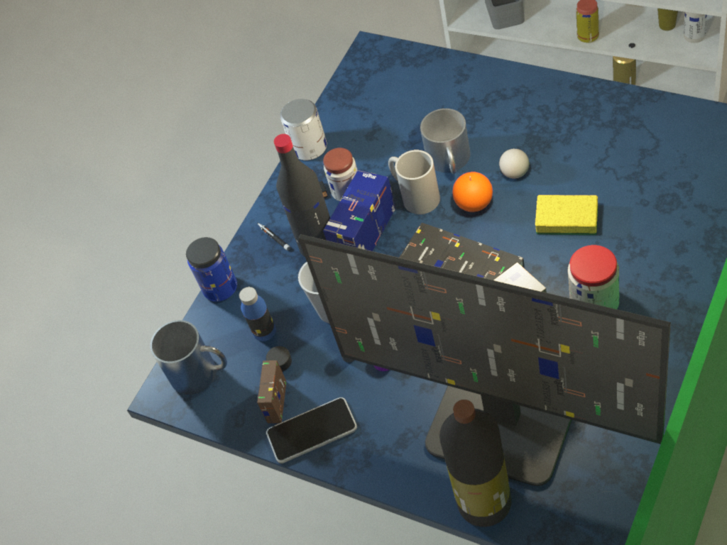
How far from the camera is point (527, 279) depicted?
1.92m

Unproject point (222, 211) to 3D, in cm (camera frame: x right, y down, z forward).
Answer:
(-41.7, -18.2, 349.9)

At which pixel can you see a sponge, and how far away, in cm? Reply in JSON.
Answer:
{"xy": [566, 215], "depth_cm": 217.2}

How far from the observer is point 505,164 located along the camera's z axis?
2247mm

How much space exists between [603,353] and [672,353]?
1.325 ft

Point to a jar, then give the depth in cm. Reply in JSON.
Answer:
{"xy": [339, 170], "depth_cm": 224.3}

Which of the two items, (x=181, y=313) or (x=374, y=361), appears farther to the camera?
(x=181, y=313)

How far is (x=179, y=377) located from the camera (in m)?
2.08

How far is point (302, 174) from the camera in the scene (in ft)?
6.84

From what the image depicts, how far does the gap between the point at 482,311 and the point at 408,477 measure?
404 millimetres

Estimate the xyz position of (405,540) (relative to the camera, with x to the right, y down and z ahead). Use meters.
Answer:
(0.098, 0.635, 2.801)

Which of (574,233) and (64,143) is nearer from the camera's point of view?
(574,233)

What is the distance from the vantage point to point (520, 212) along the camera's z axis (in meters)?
2.23

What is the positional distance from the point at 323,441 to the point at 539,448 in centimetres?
36.6

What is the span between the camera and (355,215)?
2174mm

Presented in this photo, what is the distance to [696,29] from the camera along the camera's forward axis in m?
3.22

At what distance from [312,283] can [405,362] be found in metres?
0.31

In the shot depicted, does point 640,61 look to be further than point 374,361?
Yes

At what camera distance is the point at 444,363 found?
1861 millimetres
